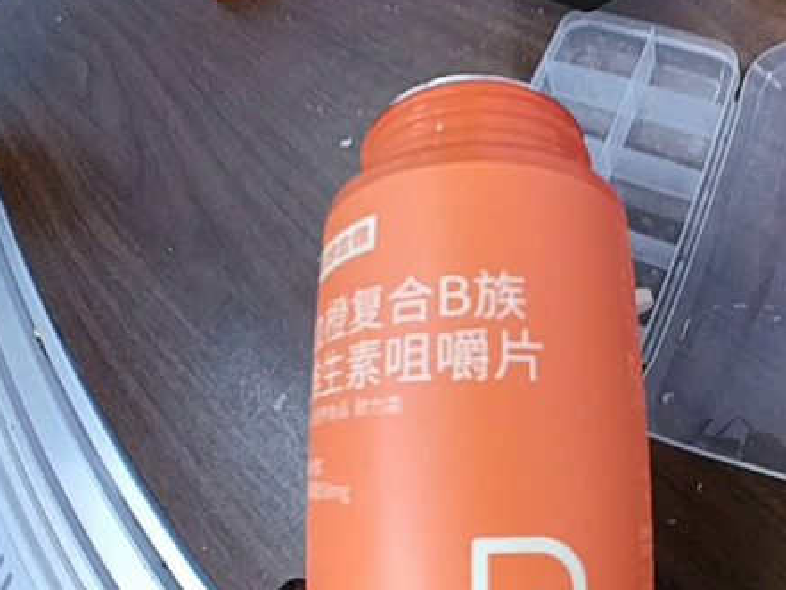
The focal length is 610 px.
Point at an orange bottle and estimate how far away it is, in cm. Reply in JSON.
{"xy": [482, 562], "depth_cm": 6.4}
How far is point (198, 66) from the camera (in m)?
0.27
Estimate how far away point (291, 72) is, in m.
0.25
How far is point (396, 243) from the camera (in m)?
0.08
